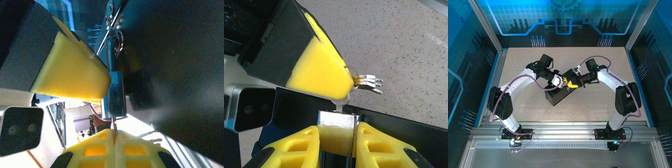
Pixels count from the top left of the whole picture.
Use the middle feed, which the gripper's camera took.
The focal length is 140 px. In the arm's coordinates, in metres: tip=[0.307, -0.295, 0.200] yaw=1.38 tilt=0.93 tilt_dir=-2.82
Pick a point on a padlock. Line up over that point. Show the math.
Padlock: pixel (336, 120)
Where the gripper would land: (337, 133)
Offset right in the image ≈ 0.004 m
Offset up in the image ≈ 0.009 m
Image right, in the arm's axes = (cos(yaw), sin(yaw)) = (cos(1.38), sin(1.38)) = (0.190, 0.982)
Image up, in the arm's axes = (-sin(yaw), cos(yaw)) = (-0.982, 0.190)
Move = offset right · image right + offset up · image up = 0.004 · (0.190, 0.982) + 0.009 · (-0.982, 0.190) = (-0.008, 0.006) m
Target = tip + move = (0.307, -0.295) + (-0.008, 0.006) = (0.299, -0.289) m
Length of the move = √((-0.008)² + 0.006²) = 0.010 m
Lined up before the move (within 0.02 m)? 0.010 < 0.02, so yes
